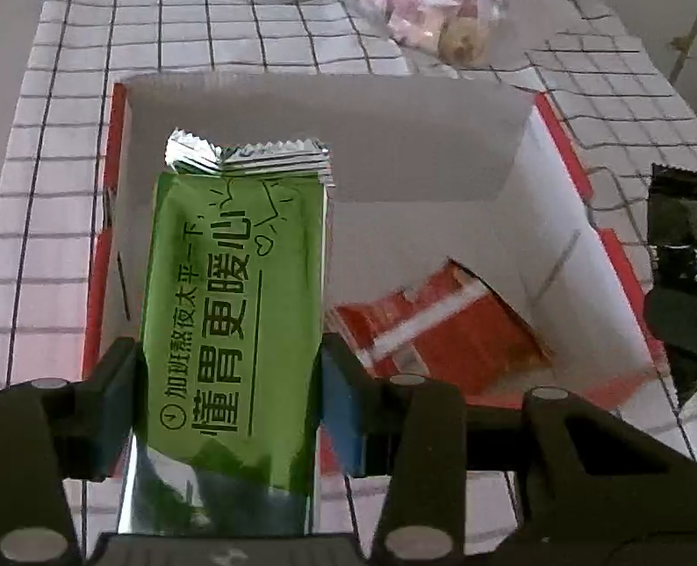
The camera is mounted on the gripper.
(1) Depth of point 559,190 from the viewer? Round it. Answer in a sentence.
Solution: It's 40 cm away.
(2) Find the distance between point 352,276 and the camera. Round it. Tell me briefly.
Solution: Roughly 43 cm from the viewpoint.
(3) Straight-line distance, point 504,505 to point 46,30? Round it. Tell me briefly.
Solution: Approximately 55 cm.
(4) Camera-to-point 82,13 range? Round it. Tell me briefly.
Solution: Depth: 56 cm.
